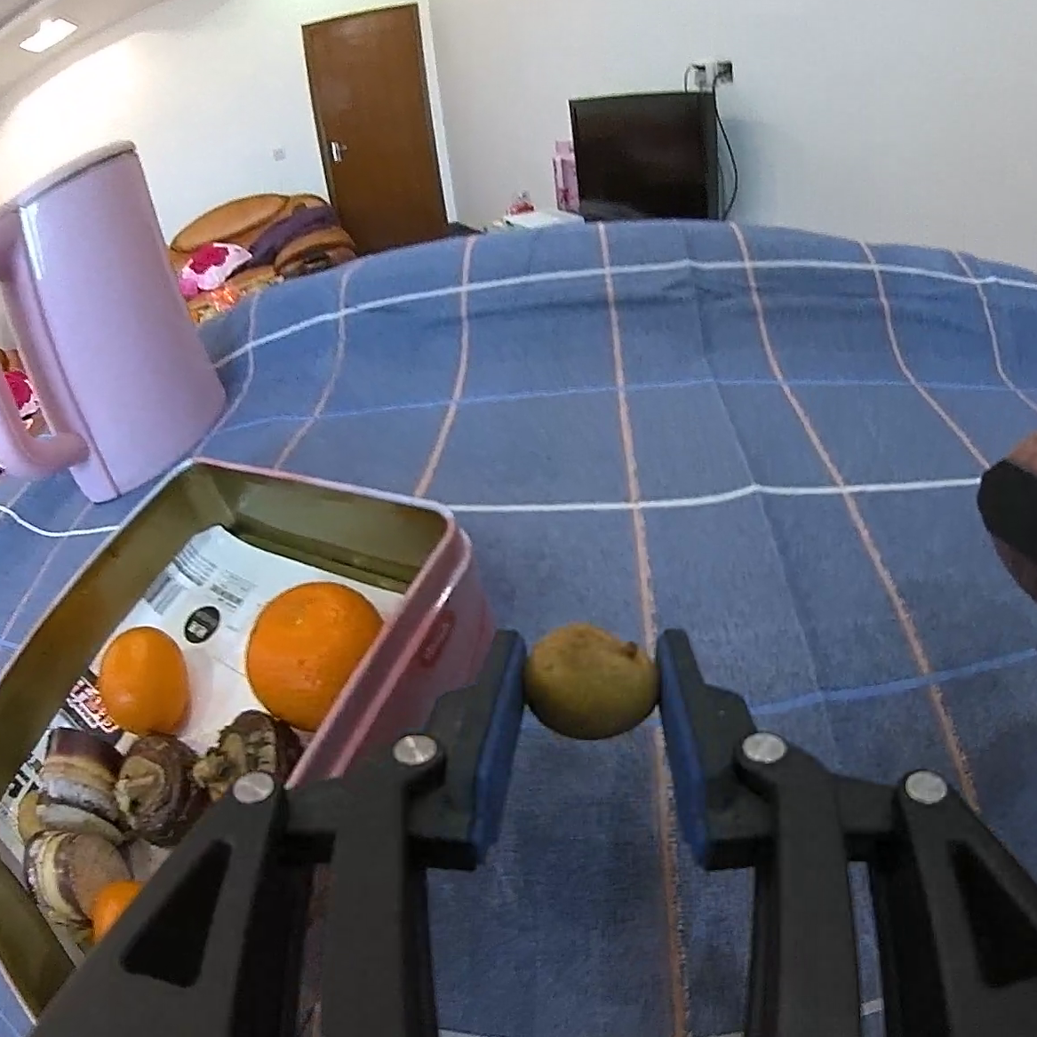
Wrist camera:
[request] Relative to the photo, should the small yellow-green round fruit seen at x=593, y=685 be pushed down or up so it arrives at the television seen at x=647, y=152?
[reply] up
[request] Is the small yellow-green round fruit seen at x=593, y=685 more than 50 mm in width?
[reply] no
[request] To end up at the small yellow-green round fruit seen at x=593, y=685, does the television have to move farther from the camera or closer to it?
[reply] closer
